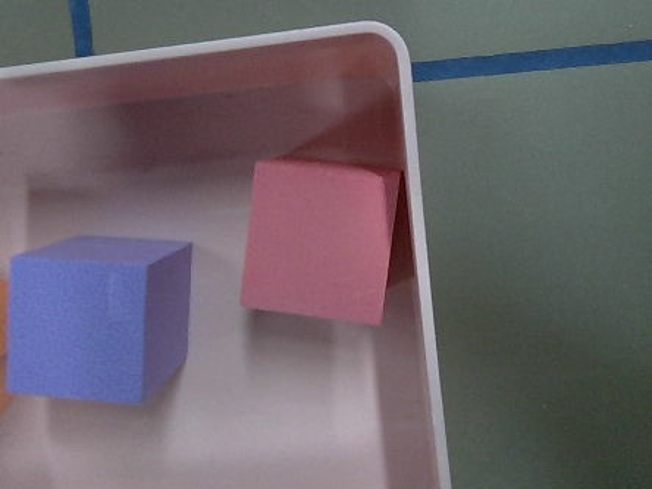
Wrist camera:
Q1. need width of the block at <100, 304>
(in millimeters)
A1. The real width of the block at <100, 304> is roughly 80 mm.

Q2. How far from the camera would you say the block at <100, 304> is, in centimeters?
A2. Along the camera's viewing axis, the block at <100, 304> is 29.4 cm out.

